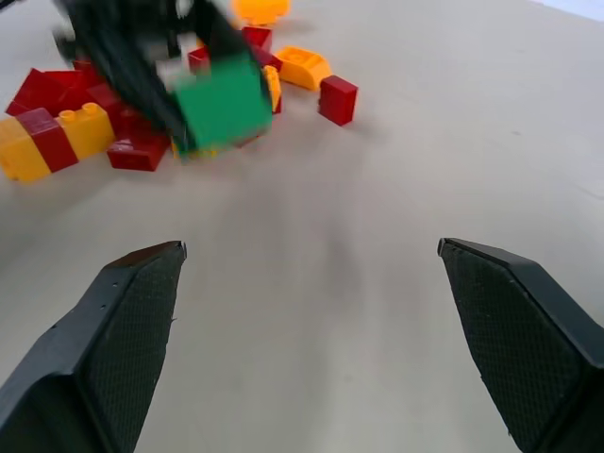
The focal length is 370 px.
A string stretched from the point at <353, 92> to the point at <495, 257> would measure 230 millimeters.
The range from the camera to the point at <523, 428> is 68 millimeters.
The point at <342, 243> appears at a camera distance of 214 millimeters.
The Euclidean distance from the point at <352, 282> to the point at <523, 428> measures 130 millimeters.
